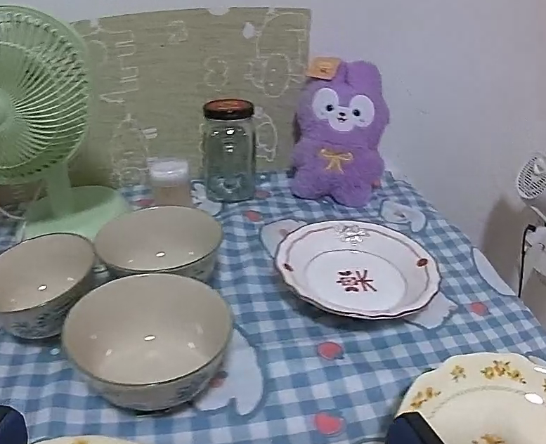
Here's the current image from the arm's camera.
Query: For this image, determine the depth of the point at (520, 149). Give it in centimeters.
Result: Roughly 81.7 cm
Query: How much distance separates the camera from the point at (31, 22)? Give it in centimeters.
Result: Roughly 35.3 cm
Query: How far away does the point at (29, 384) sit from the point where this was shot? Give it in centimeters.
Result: Roughly 31.7 cm
